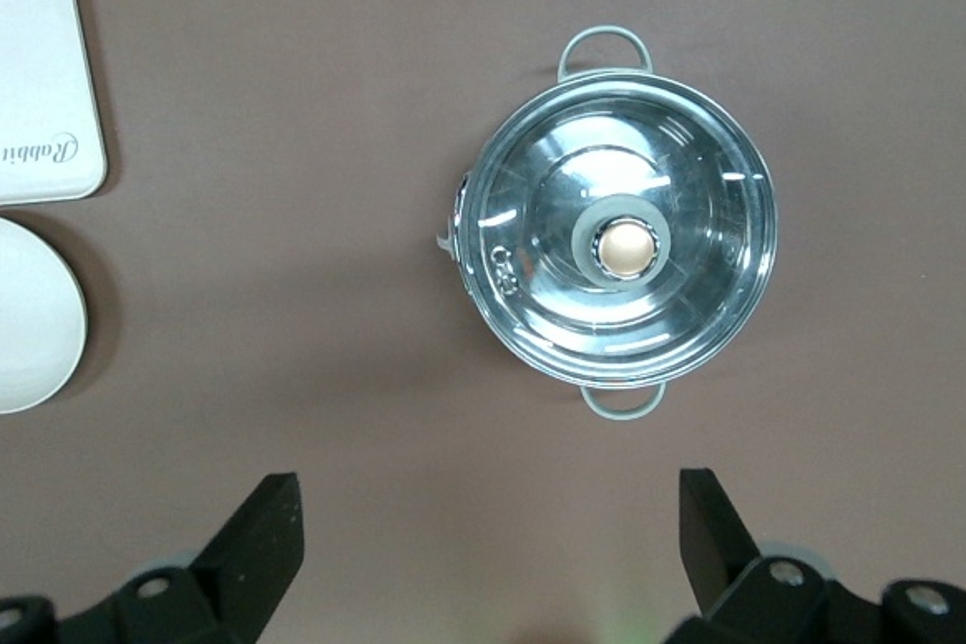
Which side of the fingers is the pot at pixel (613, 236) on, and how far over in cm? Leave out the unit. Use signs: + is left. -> -6.7
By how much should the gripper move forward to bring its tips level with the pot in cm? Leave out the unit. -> 27.4
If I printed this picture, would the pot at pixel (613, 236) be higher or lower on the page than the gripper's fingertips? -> higher
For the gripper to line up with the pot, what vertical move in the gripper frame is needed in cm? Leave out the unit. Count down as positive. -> -3.6
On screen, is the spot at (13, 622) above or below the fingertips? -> below
